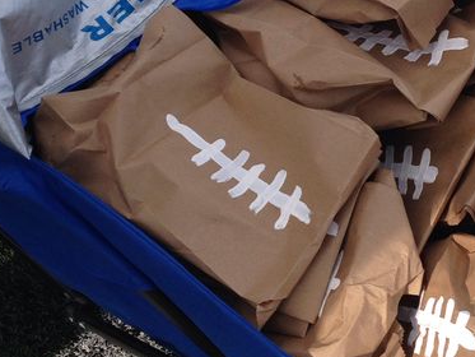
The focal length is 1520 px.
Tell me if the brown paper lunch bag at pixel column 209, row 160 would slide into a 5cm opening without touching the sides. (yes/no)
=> No.
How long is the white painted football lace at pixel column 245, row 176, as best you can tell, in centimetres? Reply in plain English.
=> Approximately 10.7cm.
